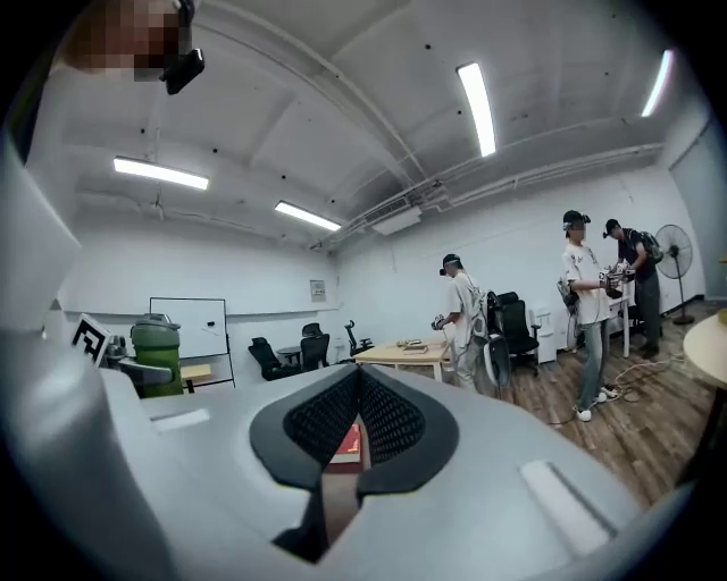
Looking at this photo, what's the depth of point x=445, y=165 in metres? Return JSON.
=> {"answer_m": 2.6}
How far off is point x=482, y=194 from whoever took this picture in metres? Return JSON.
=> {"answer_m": 2.3}
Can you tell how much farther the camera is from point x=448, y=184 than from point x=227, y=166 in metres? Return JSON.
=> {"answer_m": 1.1}
